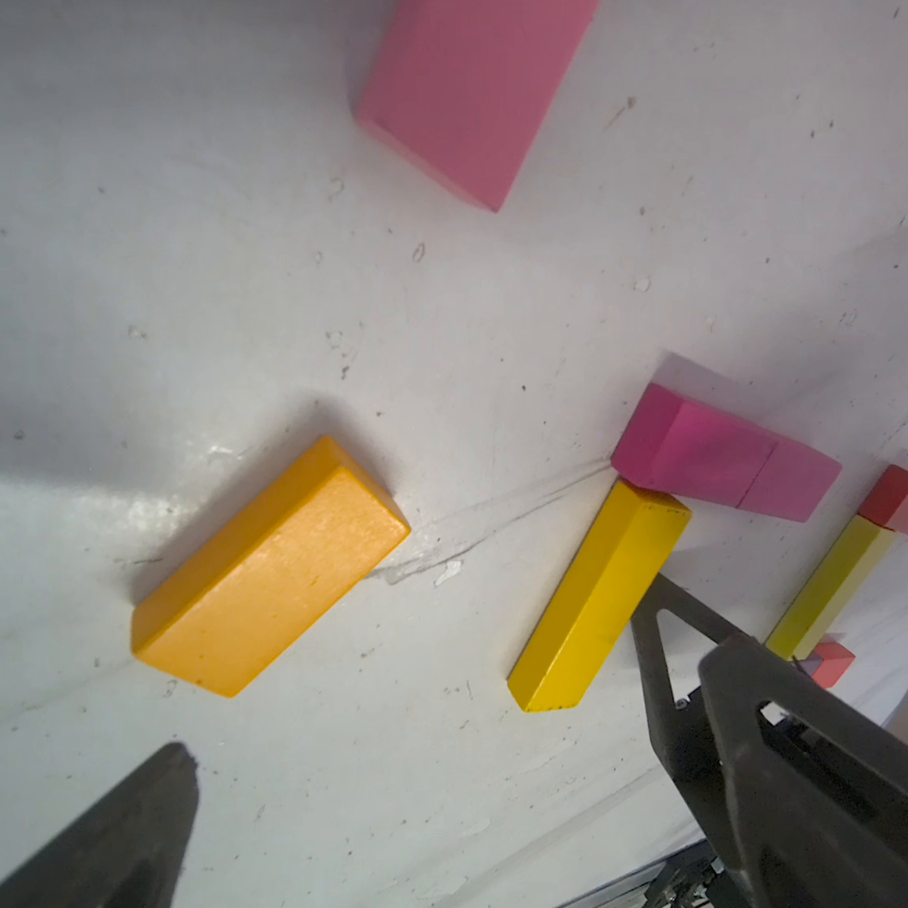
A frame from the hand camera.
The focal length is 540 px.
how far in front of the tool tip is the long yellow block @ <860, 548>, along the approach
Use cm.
Looks like 18 centimeters.
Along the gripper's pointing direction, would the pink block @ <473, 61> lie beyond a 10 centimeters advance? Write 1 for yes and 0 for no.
0
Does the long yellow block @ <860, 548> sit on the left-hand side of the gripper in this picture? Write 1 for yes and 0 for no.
0
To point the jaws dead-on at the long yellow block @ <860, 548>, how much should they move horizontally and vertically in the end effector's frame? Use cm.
The gripper should go 21 centimeters right and 8 centimeters down.
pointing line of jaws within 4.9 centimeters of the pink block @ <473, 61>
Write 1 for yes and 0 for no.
0
